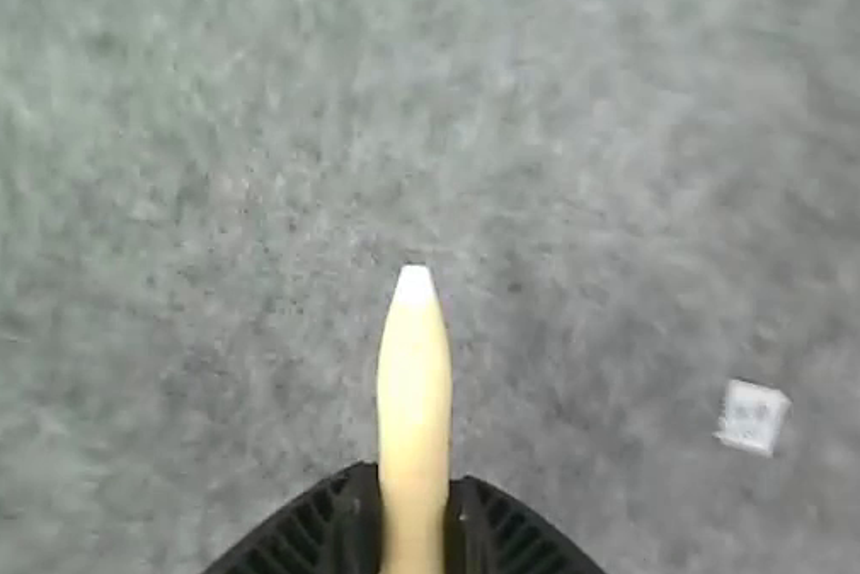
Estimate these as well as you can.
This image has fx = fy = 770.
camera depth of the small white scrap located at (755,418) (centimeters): 16.7
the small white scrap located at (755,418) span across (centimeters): 1.4
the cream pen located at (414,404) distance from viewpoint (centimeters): 12.4
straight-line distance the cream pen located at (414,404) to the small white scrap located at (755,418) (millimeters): 83
